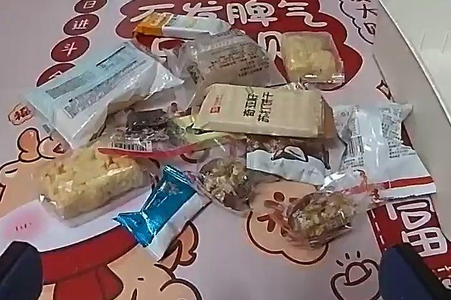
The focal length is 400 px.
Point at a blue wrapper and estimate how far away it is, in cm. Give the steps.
Position in the image: (174, 203)
Endpoints: (136, 240), (190, 183)
Size in pixels = √((190 − 136)² + (240 − 183)²) = 79 px
Real size ≈ 6.7 cm
Distance from the camera = focal length × real size ÷ size in pixels = 400 × 6.7 ÷ 79 = 33.9 cm
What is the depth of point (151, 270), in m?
0.30
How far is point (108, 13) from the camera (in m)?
0.60
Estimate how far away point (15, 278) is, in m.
0.09
